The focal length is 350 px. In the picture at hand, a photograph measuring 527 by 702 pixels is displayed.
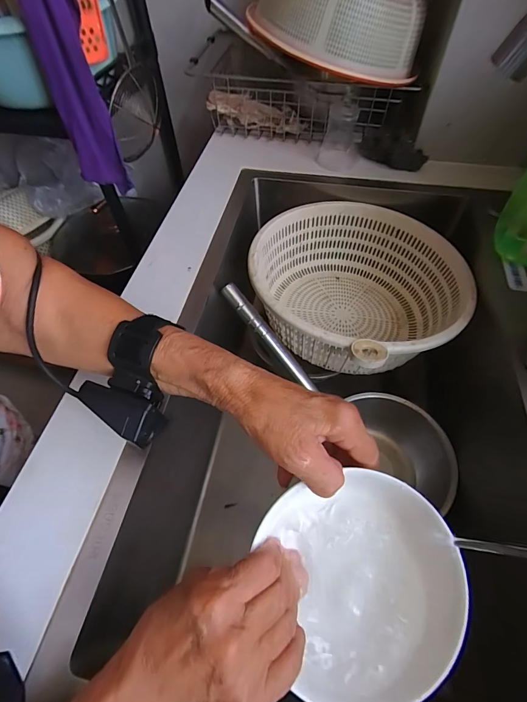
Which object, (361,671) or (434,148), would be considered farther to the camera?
(434,148)

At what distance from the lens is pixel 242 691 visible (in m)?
0.186

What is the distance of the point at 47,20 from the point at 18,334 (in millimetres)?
463

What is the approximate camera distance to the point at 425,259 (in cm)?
57.7

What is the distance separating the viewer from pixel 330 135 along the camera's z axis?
66.4 cm

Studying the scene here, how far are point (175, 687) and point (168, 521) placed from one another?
0.988ft

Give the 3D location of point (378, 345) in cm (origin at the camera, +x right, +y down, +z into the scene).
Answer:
(13.3, -0.6, 40.4)

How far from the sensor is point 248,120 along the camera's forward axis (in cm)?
66.4

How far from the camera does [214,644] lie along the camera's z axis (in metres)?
0.188

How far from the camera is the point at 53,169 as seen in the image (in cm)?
100.9

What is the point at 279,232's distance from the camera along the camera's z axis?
577 mm

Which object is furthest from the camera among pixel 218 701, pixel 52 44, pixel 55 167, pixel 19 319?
pixel 55 167

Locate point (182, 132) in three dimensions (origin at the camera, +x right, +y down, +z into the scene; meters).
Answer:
(-0.206, -0.554, 0.888)

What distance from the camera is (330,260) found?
2.166 ft

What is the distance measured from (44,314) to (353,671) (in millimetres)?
337

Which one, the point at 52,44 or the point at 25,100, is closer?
the point at 52,44

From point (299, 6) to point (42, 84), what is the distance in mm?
409

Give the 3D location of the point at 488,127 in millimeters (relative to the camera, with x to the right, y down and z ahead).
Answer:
(349, -347, 542)

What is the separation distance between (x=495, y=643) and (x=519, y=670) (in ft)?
0.088

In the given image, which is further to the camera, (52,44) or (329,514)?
(52,44)

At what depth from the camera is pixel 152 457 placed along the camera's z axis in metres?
0.528

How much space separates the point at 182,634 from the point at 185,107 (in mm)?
990

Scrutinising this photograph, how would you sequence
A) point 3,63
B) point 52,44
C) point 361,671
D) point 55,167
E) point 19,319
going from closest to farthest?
point 361,671 → point 19,319 → point 52,44 → point 3,63 → point 55,167
